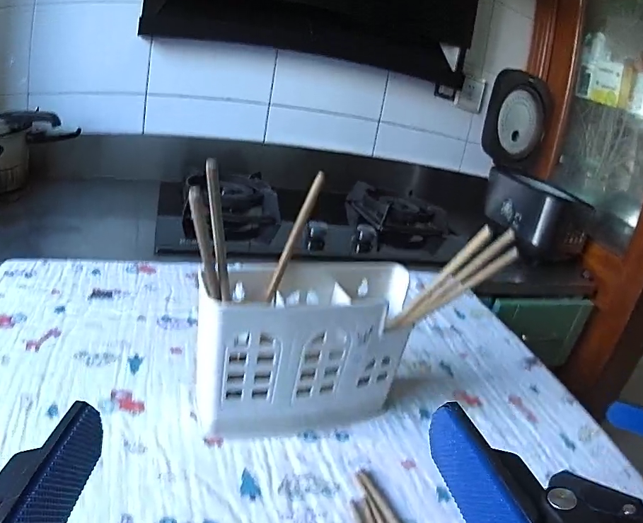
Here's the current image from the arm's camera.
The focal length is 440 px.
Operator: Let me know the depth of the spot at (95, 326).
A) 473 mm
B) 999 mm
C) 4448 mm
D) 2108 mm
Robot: A) 473 mm
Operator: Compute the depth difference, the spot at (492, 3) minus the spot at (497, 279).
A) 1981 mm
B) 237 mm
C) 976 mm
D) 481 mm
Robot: B) 237 mm
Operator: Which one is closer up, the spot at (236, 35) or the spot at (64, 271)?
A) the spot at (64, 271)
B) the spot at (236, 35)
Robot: A) the spot at (64, 271)
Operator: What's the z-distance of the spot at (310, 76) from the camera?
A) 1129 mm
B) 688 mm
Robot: A) 1129 mm
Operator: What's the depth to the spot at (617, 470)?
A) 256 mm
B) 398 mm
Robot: B) 398 mm
